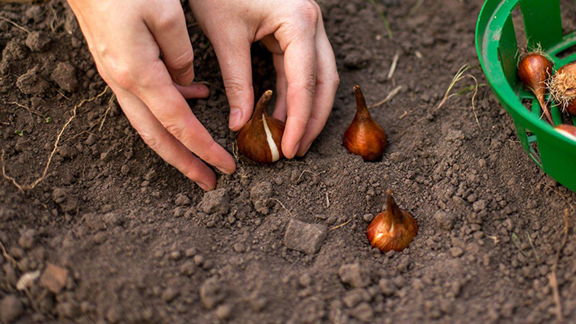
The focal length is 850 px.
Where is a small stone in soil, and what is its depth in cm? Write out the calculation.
Position in the image: (304, 236)
Edge pixels: (285, 235), (325, 238)
Size in pixels = sqrt((325 - 285)^2 + (238 - 235)^2) = 40 px
Actual size ≈ 2.6 cm
Depth = focal length * actual size / size in pixels = 850 * 2.6 / 40 = 55.2 cm
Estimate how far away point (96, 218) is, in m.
0.556
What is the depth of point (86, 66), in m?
0.640
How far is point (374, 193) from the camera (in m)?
0.587
